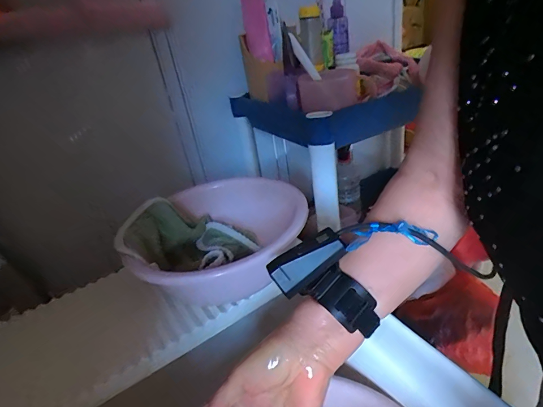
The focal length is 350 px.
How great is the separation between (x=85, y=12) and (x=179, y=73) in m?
0.18

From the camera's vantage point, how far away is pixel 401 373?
12.11 inches

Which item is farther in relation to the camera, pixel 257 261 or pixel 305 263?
pixel 257 261

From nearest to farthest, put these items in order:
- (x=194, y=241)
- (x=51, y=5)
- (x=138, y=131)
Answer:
(x=194, y=241)
(x=51, y=5)
(x=138, y=131)

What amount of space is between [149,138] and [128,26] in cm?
28.2

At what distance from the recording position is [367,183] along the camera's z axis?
0.97m

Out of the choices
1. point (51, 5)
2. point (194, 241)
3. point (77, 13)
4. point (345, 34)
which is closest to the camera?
point (194, 241)

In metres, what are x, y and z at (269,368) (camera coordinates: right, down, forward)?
(-0.001, 0.139, 0.293)

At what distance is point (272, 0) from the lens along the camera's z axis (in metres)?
0.64

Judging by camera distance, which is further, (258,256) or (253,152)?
(253,152)

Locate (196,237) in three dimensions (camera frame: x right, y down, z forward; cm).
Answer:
(-10.2, 4.6, 48.6)

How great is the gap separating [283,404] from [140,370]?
0.16 meters

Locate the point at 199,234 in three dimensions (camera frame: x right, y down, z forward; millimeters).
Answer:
(-99, 44, 490)

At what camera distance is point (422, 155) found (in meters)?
0.31

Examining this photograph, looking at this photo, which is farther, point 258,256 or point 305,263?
point 258,256

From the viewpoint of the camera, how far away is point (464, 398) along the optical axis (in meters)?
0.28

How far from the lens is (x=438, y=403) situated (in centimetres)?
28.6

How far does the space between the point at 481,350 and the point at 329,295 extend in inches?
24.82

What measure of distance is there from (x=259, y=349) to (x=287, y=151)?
0.55m

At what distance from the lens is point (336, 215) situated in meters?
0.52

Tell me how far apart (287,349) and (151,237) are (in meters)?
0.24

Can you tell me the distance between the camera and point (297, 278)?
11.94 inches

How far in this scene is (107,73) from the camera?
2.855 ft
